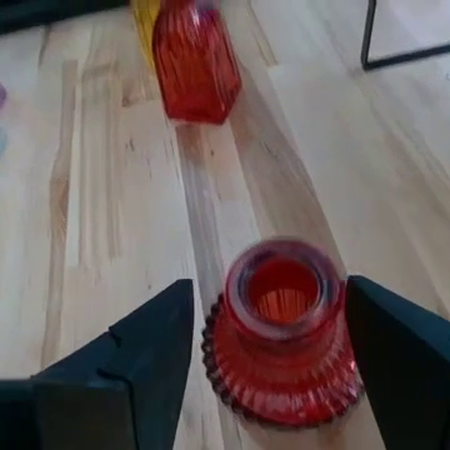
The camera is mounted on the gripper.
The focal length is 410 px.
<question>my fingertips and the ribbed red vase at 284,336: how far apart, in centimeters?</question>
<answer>1.3 centimeters.</answer>
